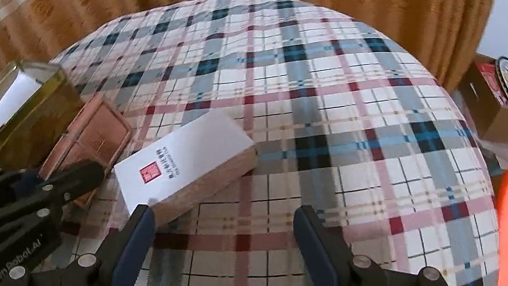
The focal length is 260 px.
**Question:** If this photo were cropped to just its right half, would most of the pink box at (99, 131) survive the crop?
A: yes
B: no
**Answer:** B

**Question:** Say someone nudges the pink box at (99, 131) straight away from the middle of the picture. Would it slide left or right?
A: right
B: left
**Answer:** B

